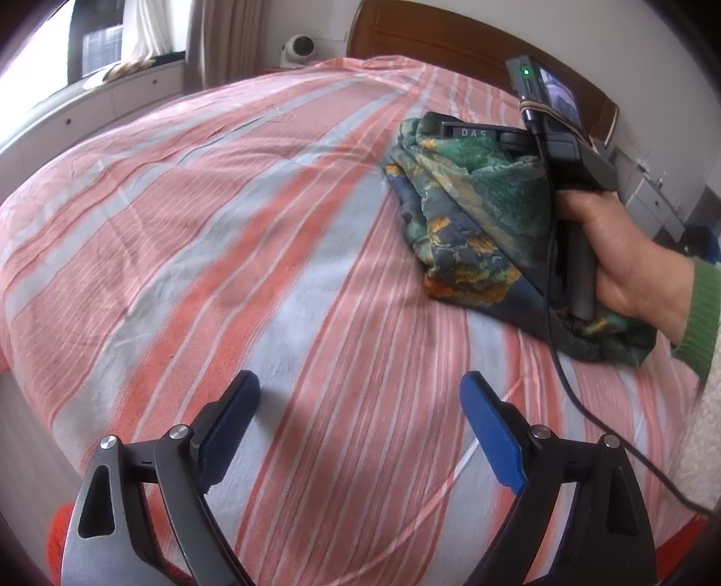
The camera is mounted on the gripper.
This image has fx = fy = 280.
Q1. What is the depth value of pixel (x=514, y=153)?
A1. Approx. 6.6 in.

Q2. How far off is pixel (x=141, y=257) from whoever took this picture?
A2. Approx. 6.0 in.

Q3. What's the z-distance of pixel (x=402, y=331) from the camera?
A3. Approx. 6.3 in.

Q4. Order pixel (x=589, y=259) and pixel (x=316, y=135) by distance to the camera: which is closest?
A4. Pixel (x=589, y=259).

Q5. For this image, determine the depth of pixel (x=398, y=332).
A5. Approx. 6.2 in.

